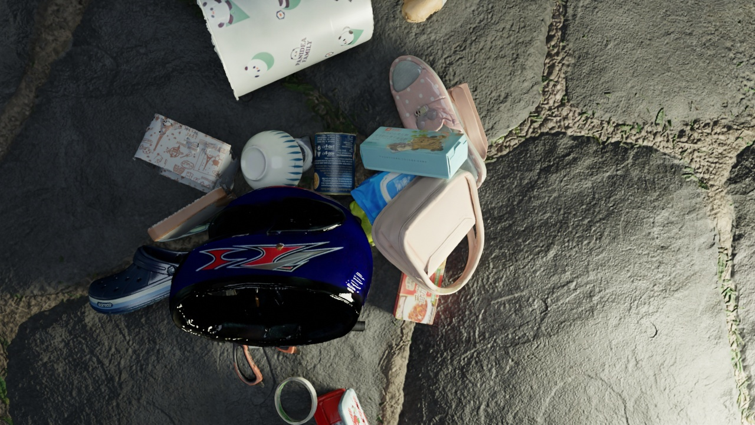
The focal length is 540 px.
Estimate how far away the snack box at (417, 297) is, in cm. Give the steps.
Edge pixels: (443, 261), (431, 324)
True span parallel to the image plane ~ 12.2 cm
Apparent span = sqrt((443 - 431)**2 + (324 - 261)**2) = 64 px
Depth = focal length * true span / apparent span = 540 * 12.2 / 64 = 102.9 cm
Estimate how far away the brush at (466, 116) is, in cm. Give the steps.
Edge pixels: (454, 86), (485, 159)
True span parallel to the image plane ~ 14.5 cm
Apparent span = sqrt((485 - 454)**2 + (159 - 86)**2) = 79 px
Depth = focal length * true span / apparent span = 540 * 14.5 / 79 = 99.1 cm
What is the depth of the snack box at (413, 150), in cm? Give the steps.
Edge pixels: (360, 150), (467, 155)
True span parallel to the image plane ~ 18.6 cm
Apparent span = sqrt((467 - 360)**2 + (155 - 150)**2) = 107 px
Depth = focal length * true span / apparent span = 540 * 18.6 / 107 = 93.9 cm
